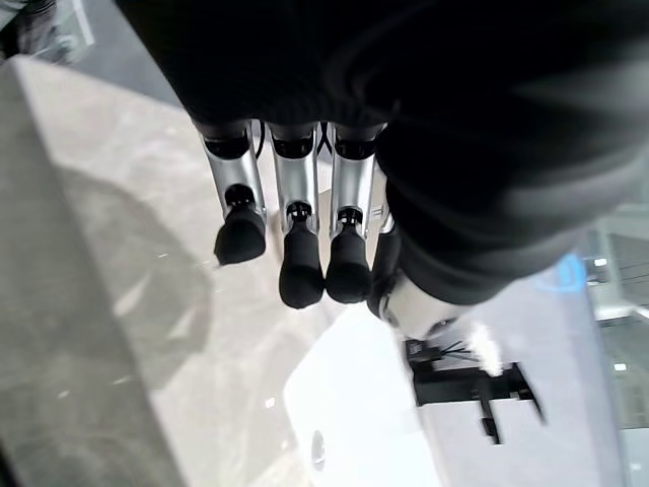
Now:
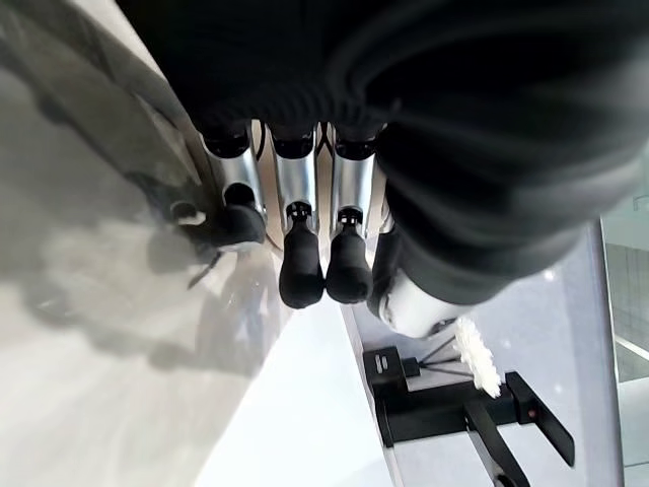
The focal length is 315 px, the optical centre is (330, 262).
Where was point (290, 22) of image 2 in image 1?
on the gripper
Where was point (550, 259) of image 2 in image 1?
on the gripper
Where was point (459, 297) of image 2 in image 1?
on the gripper
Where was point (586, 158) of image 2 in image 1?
on the gripper
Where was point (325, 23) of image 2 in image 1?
on the gripper
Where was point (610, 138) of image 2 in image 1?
on the gripper
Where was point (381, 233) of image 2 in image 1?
on the gripper
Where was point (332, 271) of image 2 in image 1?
on the gripper
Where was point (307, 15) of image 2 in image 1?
on the gripper
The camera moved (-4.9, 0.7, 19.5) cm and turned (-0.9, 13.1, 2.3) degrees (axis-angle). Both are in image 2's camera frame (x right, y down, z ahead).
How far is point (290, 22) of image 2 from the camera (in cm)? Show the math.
In image 1: it moves with the camera, so can't triangulate
Depth ≈ 5.3 cm
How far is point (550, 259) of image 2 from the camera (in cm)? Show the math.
In image 1: it moves with the camera, so can't triangulate
Depth ≈ 6.8 cm
